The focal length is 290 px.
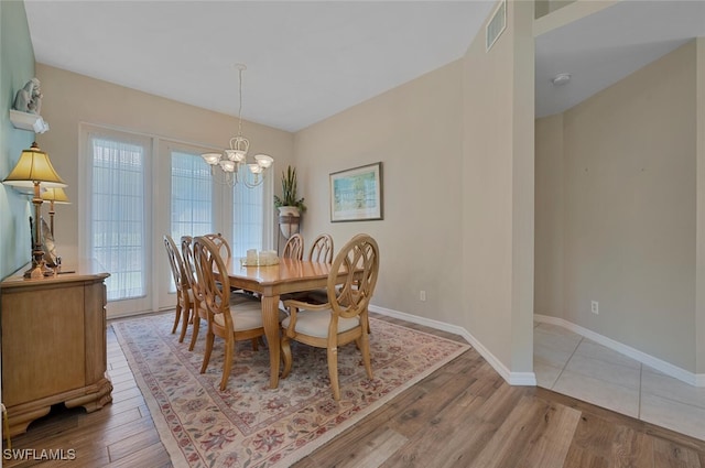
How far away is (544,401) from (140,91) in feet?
17.0

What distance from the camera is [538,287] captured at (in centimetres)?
346

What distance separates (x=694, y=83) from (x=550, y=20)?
117 cm

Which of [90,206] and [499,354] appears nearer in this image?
[499,354]

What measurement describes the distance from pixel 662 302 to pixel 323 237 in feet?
10.0

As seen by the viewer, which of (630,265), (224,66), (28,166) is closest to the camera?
(28,166)

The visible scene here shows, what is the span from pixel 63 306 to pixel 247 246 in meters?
3.07

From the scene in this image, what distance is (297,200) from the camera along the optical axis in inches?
198

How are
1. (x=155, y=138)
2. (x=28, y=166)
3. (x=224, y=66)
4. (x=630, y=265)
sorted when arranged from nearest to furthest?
1. (x=28, y=166)
2. (x=630, y=265)
3. (x=224, y=66)
4. (x=155, y=138)

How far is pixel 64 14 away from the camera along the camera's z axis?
2.39 m

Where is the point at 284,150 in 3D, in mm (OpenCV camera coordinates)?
(-1198, -1481, 5098)

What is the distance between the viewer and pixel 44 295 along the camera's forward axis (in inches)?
62.6

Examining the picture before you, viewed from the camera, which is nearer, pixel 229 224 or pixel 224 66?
pixel 224 66

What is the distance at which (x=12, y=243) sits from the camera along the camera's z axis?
6.30 feet

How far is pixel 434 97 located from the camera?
128 inches

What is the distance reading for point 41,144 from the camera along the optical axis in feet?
10.0

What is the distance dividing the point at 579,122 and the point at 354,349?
3262mm

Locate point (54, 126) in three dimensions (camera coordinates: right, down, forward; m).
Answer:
(-3.23, -1.17, 3.13)

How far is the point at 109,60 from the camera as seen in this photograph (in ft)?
9.83

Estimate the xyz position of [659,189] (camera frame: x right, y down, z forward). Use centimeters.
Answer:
(246, -35, 231)

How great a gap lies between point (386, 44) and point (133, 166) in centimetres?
340

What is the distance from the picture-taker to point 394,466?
131cm
